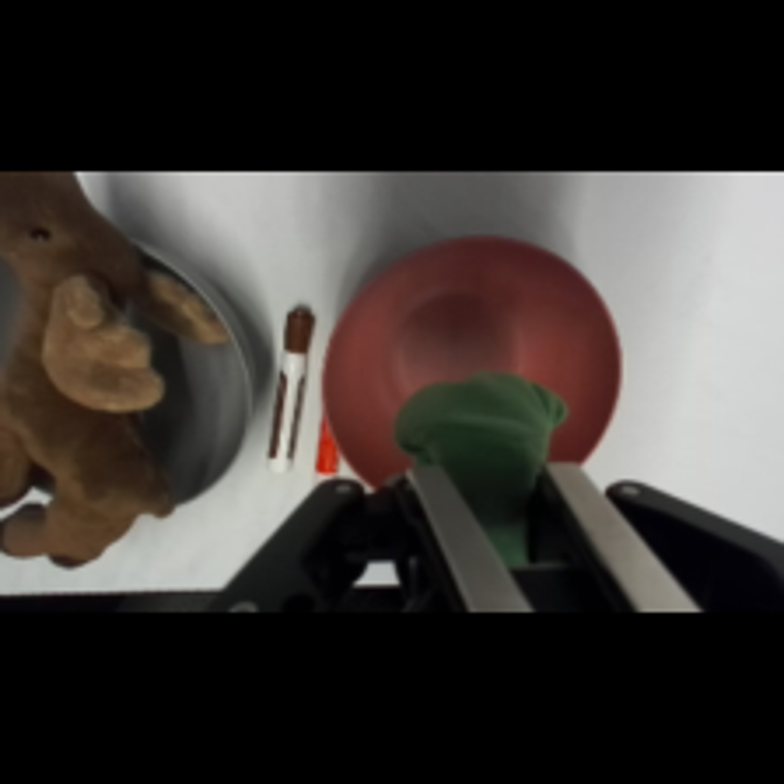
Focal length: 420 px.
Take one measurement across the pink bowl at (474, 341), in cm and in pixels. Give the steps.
Actual size ~ 16.6 cm
Edges: (328, 371), (617, 341)
Apparent size = sqrt((617 - 328)**2 + (371 - 341)**2) = 291 px
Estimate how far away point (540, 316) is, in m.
0.276
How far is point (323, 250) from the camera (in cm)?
27.3
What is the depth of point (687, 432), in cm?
32.7
